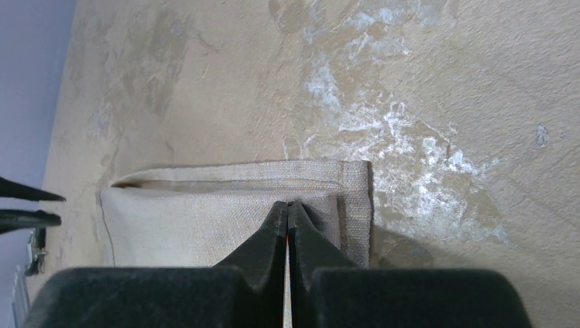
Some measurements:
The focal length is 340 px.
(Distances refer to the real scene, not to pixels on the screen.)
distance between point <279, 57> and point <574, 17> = 4.7 inches
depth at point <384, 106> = 5.1 inches
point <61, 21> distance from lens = 21.3 inches
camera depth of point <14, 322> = 24.2 inches
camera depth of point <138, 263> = 10.9 inches
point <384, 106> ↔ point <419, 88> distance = 0.6 inches
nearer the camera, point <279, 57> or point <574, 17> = point <574, 17>
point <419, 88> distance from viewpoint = 4.8 inches
